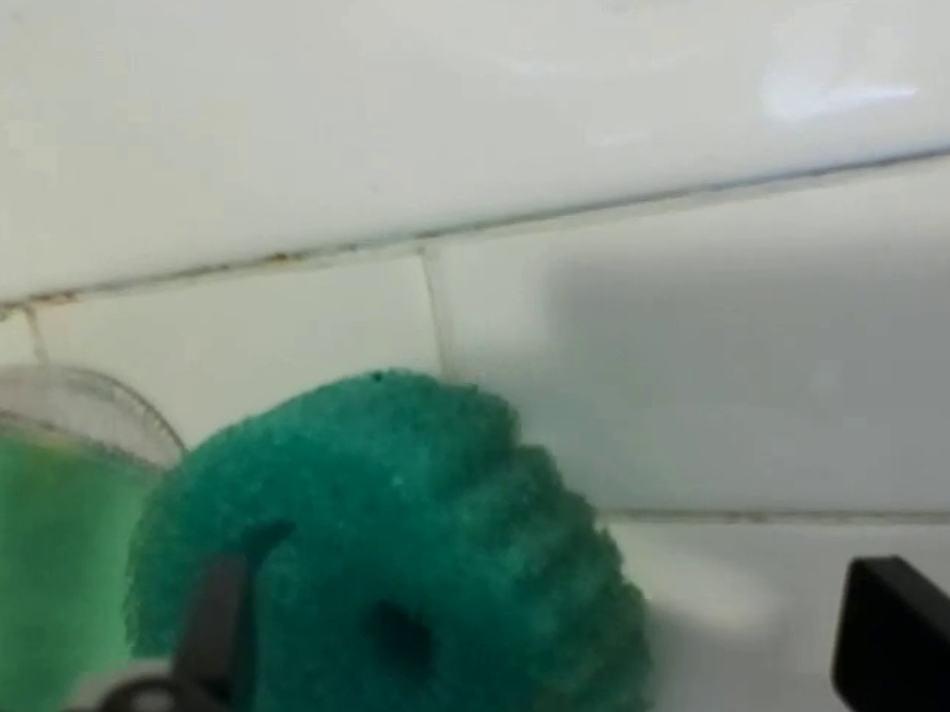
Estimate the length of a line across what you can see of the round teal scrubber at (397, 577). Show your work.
True size: about 9.3 cm
Edge pixels: (172, 469), (647, 698)
Size in pixels = sqrt((647 - 172)^2 + (698 - 469)^2) = 527 px
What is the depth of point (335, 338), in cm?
22.2
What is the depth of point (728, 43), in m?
0.169
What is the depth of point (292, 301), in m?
0.225
